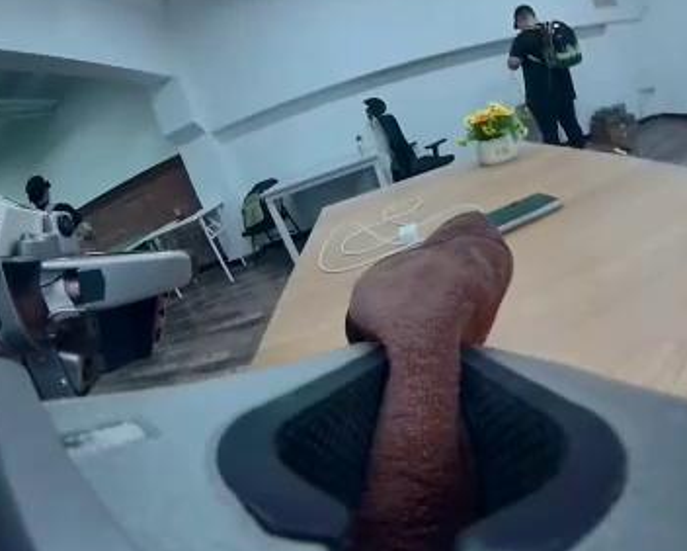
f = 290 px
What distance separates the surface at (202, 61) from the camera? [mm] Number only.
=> 2495
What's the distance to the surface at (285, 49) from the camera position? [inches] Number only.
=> 93.7
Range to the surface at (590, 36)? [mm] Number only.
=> 1826
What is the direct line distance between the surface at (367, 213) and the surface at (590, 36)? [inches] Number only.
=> 148.0
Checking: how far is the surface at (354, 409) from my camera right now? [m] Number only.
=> 0.091
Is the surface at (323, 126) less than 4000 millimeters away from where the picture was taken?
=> Yes.
